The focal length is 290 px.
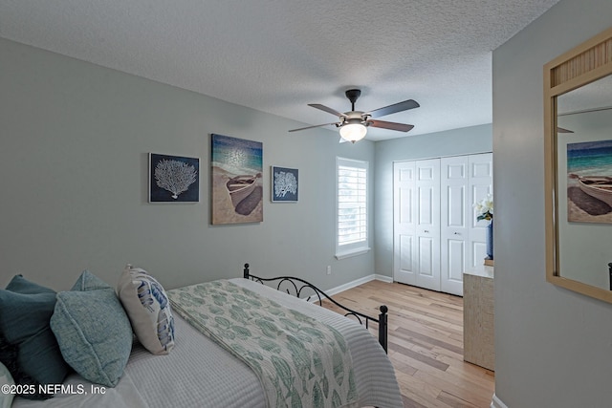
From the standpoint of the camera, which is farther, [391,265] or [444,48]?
[391,265]

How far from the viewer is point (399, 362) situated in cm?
254

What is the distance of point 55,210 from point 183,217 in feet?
3.07

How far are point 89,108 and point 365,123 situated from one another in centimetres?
234

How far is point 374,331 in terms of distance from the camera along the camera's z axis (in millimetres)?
3148

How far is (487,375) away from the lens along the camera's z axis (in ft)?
7.80

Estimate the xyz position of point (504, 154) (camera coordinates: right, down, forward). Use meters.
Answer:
(1.35, -0.34, 1.94)

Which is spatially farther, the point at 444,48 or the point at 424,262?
the point at 424,262

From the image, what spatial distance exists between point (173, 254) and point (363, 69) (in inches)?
93.6

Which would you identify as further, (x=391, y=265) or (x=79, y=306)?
(x=391, y=265)

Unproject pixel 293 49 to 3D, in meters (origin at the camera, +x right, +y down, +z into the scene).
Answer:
(-0.09, -1.11, 2.04)

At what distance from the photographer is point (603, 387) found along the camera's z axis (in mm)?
1287

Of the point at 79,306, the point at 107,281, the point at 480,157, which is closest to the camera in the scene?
the point at 79,306

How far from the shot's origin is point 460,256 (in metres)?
4.28

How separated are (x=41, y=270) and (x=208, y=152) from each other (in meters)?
1.63

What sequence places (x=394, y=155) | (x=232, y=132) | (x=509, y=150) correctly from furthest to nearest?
(x=394, y=155) > (x=232, y=132) > (x=509, y=150)

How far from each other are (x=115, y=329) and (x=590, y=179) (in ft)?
7.61

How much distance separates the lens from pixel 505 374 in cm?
191

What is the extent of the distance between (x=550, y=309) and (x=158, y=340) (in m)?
2.11

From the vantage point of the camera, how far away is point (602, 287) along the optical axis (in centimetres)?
127

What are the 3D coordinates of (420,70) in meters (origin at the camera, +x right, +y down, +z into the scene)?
(0.95, -1.11, 2.38)

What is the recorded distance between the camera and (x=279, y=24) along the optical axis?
176cm

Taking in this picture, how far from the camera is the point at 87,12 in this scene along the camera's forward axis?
5.41 ft
